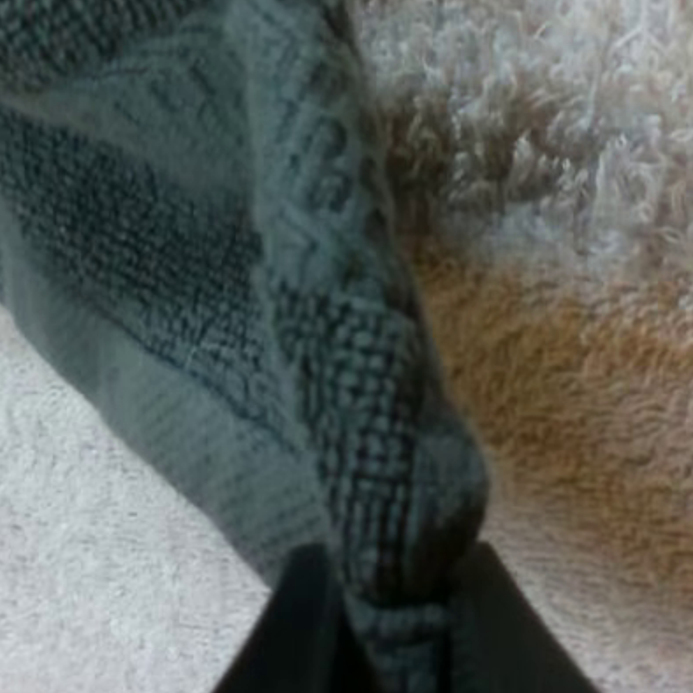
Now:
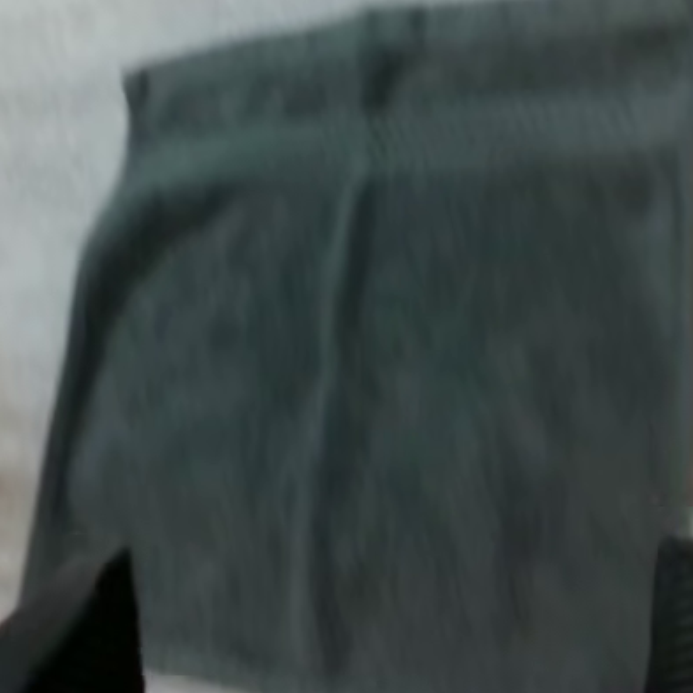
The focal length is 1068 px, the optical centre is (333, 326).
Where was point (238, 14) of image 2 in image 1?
out of view
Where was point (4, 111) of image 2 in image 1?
out of view
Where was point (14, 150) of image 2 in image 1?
out of view
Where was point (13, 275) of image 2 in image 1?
out of view
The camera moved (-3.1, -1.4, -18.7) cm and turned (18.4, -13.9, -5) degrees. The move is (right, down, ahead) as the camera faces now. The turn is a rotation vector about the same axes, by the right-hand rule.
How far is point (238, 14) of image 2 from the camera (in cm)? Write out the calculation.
Match in image 1: out of view, so can't triangulate
Estimated depth ≈ 48.4 cm
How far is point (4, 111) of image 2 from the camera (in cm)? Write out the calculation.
Match in image 1: out of view, so can't triangulate
Estimated depth ≈ 56.7 cm
